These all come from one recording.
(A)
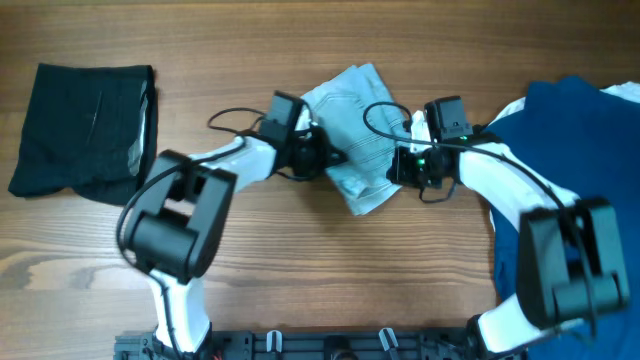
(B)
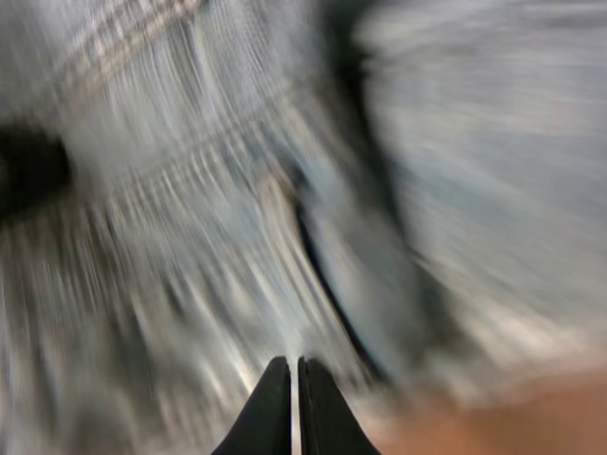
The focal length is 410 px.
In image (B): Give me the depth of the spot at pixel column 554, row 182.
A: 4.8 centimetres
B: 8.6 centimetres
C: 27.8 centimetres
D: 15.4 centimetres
B: 8.6 centimetres
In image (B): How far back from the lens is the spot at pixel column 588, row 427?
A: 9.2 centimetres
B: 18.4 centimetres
A: 9.2 centimetres
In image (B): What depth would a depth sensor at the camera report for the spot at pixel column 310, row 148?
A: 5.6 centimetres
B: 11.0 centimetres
B: 11.0 centimetres
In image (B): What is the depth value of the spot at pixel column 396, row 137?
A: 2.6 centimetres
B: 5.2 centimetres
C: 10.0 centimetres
C: 10.0 centimetres
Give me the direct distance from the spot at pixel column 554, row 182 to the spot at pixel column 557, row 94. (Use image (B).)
1.8 centimetres
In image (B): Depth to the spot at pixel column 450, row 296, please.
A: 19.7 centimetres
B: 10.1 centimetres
B: 10.1 centimetres
